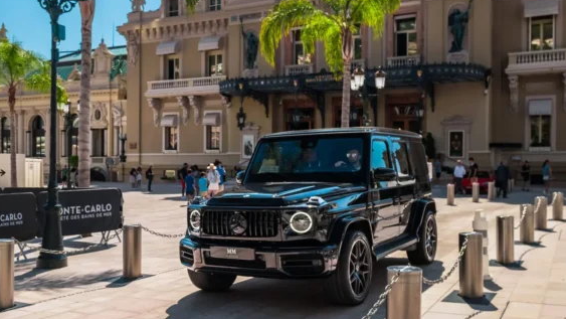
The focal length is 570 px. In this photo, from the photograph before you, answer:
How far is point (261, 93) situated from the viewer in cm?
3650

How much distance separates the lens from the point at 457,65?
28.9m

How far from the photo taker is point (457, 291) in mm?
7505

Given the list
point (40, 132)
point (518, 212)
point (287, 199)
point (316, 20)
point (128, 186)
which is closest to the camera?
point (287, 199)

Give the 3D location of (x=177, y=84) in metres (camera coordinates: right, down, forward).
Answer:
(-7.56, -5.40, 40.76)

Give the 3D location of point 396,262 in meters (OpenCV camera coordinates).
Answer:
(1.94, 1.75, 9.63)

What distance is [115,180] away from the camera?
45564mm

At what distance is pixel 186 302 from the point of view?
7.20 meters

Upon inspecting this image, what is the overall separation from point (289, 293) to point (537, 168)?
26758 millimetres

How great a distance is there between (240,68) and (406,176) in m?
30.1

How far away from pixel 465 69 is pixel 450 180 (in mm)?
5857

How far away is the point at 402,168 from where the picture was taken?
8657 mm

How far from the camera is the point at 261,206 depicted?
6.38 m

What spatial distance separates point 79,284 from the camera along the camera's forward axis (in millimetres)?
8480

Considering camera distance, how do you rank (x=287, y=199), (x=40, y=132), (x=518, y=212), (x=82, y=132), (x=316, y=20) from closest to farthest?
(x=287, y=199), (x=82, y=132), (x=518, y=212), (x=316, y=20), (x=40, y=132)

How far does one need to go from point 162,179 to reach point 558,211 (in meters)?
30.7

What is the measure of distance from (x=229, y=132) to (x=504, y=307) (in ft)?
107

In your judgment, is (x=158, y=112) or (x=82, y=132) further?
(x=158, y=112)

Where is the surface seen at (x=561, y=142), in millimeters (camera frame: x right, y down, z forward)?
(15065, -924, 30310)

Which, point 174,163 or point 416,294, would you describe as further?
point 174,163

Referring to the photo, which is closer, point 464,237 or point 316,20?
point 464,237

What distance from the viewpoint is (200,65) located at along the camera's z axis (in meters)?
40.7

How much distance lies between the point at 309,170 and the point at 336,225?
133cm
